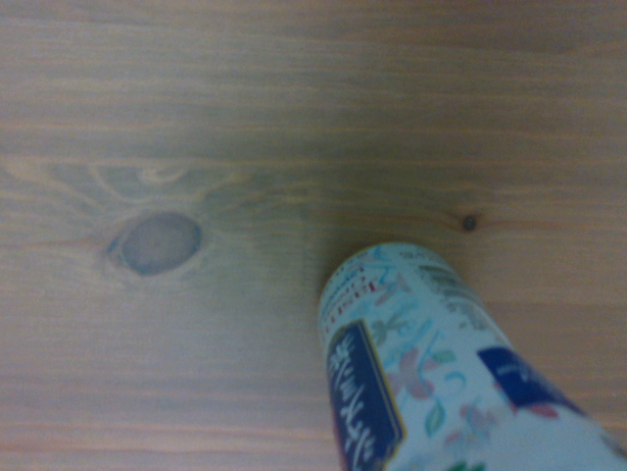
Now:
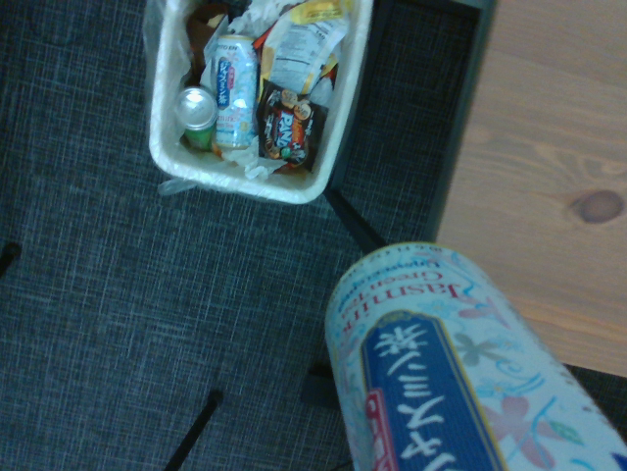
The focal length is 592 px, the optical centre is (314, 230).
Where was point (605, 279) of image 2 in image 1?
[212, 358]
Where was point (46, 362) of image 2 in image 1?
out of view
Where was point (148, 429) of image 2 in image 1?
out of view
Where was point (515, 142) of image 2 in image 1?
out of view
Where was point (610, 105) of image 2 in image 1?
[113, 66]
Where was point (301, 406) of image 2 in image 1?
hidden
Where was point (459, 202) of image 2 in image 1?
out of view
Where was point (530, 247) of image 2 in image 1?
[60, 334]
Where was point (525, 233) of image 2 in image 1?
[42, 312]
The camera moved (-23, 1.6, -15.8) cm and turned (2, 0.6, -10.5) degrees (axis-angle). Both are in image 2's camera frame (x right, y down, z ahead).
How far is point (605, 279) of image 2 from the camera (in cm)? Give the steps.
Same point in image 1: (212, 358)
Lens distortion: small
Without the rotation = (212, 358) rotated by (-2, -0.6, 10.5) degrees = (181, 358)
Disparity in x = 181 - 605 = -424 px
Pixels from centre = 181 - 314 = -133 px
Depth = (focal length * move right - pixels from centre * move ahead) / disparity = (592 * (-23) - (-133) * (-15.8)) / (-424) = (-13616 - 2101.4) / (-424) = -15717.4 / (-424) = 37.1 cm
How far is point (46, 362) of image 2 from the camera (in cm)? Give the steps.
Same point in image 1: out of view, so can't triangulate
Depth by eye ~ 101.9 cm
